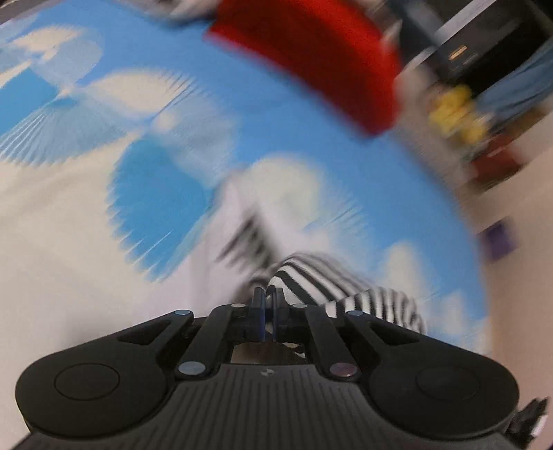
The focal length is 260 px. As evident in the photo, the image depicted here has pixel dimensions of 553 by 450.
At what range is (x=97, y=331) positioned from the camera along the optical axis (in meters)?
0.185

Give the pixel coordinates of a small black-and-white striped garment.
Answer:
(311, 273)

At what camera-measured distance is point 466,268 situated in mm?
795

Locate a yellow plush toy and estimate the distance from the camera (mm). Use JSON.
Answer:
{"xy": [456, 111], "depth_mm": 1004}

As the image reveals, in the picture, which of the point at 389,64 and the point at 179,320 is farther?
the point at 389,64

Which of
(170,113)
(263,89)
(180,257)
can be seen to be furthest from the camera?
(263,89)

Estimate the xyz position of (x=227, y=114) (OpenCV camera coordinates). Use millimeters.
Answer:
(-74, -199, 411)

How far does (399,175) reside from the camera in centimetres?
72.7

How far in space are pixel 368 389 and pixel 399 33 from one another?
0.916 m

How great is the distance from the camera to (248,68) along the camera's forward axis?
0.518 m

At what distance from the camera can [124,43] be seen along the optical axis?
0.348 m

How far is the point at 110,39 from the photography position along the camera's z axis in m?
0.331

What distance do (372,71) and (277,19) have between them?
260 mm

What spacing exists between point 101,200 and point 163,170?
9.0 cm

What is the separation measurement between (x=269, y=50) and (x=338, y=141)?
0.298m

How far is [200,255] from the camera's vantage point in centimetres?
27.9

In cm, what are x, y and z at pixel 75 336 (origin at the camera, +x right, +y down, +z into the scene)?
(-17.6, 9.5, 16.9)

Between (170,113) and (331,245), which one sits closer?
(170,113)

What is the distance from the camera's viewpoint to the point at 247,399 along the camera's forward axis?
0.049m
